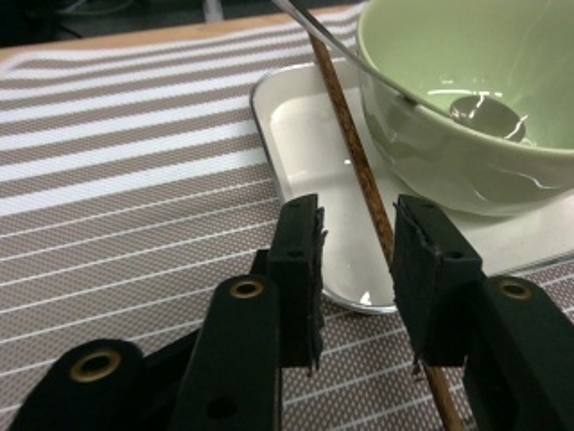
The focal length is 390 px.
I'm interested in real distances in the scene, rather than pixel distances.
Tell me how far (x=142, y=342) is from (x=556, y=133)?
20.4cm

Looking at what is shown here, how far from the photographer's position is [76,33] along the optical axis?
57.77 inches

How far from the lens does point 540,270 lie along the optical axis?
0.156 m

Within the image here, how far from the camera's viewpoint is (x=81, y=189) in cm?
19.7

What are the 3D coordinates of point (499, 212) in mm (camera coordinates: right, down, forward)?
(87, -1, 151)

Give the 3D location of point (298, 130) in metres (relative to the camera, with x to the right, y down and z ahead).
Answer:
(0.007, -0.046, 0.212)

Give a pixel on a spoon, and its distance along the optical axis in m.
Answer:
(479, 112), 0.187 m

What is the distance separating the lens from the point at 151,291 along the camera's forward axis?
162 millimetres

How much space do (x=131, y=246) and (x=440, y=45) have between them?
0.574ft

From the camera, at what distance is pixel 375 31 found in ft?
0.535

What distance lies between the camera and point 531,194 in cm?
13.0

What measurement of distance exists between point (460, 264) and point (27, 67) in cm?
29.7

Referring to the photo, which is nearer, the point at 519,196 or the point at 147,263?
the point at 519,196

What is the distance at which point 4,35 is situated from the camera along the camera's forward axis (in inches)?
44.37

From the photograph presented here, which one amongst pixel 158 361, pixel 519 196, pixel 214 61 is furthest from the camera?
pixel 214 61

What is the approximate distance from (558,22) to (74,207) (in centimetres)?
24.1

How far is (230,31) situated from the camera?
299mm

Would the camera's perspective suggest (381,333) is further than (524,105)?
No
